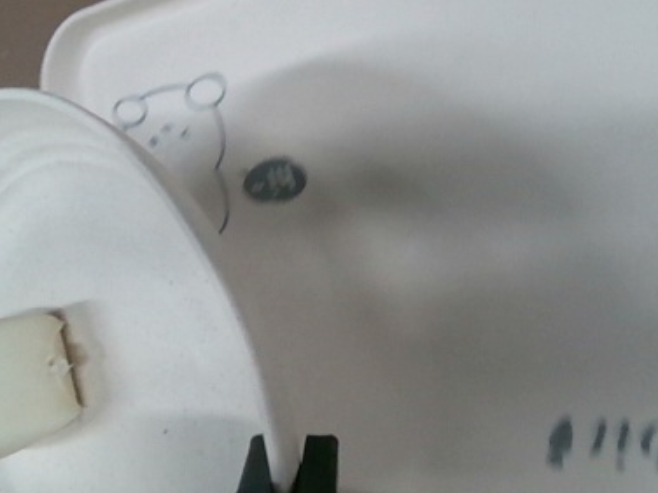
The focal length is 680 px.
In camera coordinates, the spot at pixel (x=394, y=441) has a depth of 24 cm.
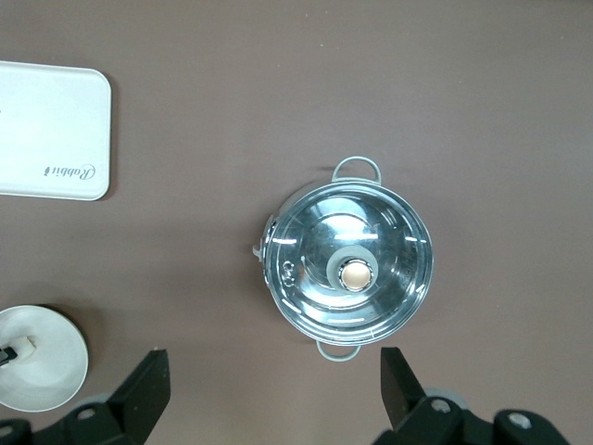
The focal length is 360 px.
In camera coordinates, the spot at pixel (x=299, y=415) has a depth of 68 cm.
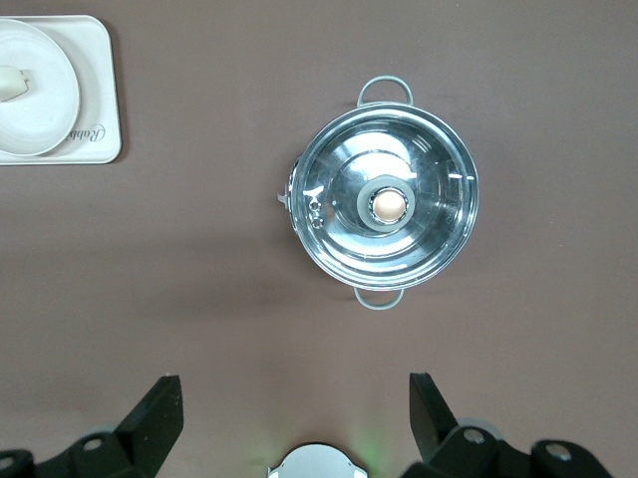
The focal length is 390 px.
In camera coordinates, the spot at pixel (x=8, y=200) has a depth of 65 cm.
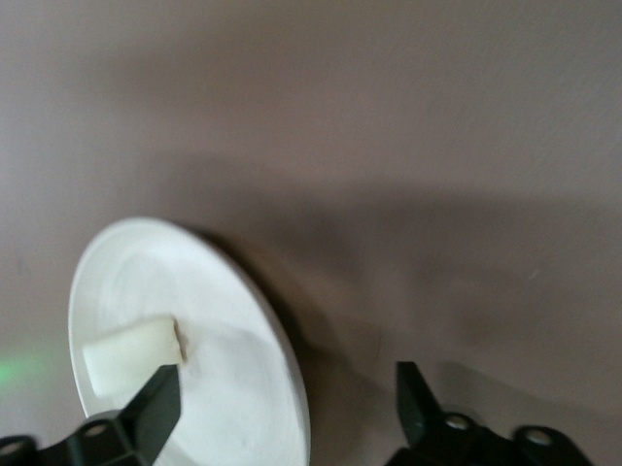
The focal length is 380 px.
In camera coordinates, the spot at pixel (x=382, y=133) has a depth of 16 cm.
